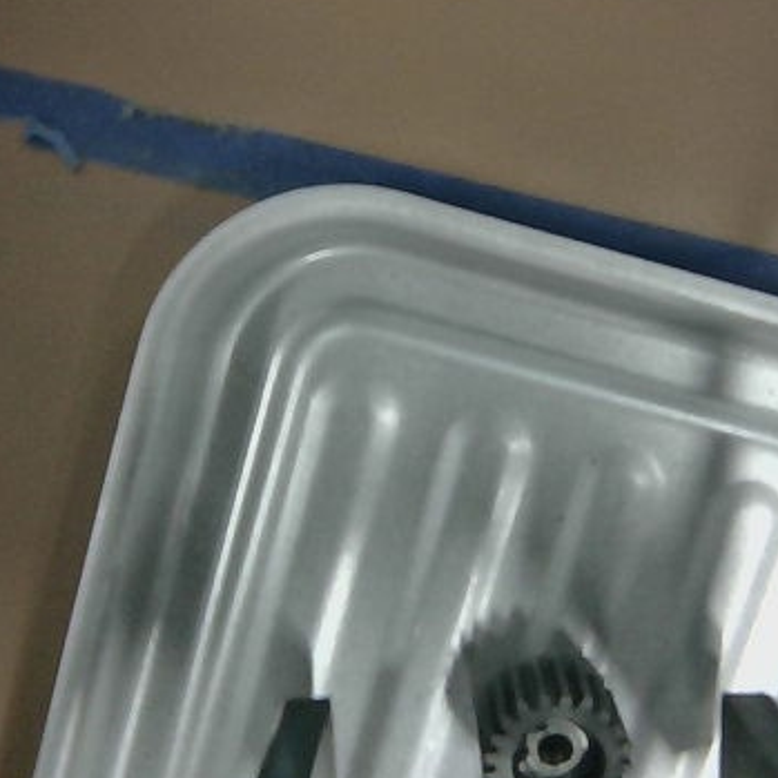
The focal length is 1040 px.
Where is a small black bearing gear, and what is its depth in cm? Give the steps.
Position in the image: (556, 743)
Opposite edges: (485, 766), (617, 718)
Size in the image = sqrt((617 - 485)^2 + (766 - 718)^2) = 140 px
Actual size ≈ 2.0 cm
Distance = focal length * actual size / size in the image = 1040 * 2.0 / 140 = 14.9 cm
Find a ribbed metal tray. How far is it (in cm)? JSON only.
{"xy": [422, 422], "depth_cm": 14.8}
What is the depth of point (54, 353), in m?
0.149
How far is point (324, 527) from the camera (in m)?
0.151
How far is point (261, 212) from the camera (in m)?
0.142
